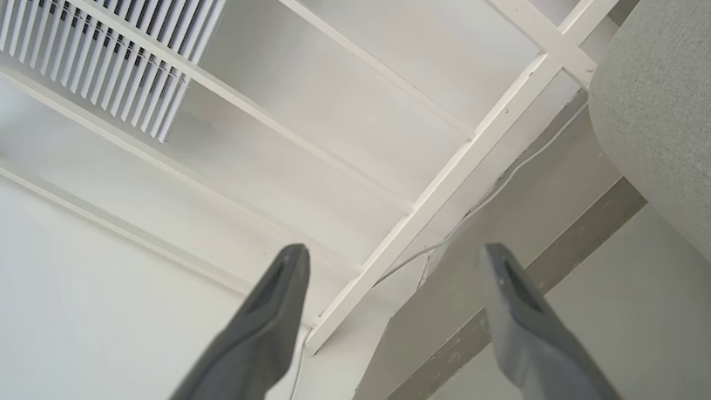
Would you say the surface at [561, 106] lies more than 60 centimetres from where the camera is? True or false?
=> True.
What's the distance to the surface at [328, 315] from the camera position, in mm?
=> 996 millimetres.
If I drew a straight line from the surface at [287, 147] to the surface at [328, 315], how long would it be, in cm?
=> 42.2 centimetres.
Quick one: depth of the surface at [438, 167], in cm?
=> 107.6 centimetres.
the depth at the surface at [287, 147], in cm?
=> 107.9 centimetres.
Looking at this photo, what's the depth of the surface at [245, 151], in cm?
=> 108.8 centimetres.
